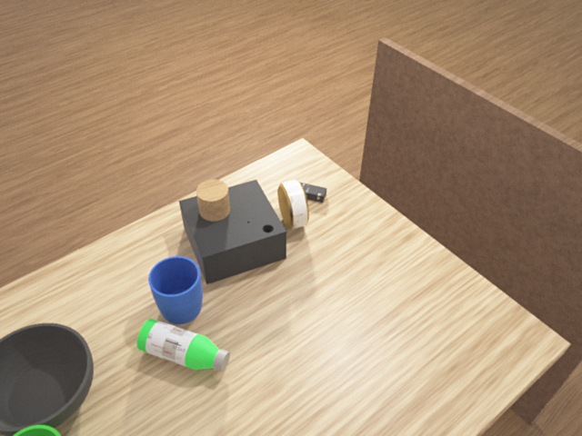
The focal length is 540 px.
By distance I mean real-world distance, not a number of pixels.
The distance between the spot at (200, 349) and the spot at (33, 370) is 0.251 m.
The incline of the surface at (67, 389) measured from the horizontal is 0 deg.
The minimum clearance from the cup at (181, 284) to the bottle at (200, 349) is 0.015 m.
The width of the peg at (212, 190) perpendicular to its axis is 0.053 m.
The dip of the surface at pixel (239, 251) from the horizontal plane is 89 deg.
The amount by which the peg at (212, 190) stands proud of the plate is 0.047 m.
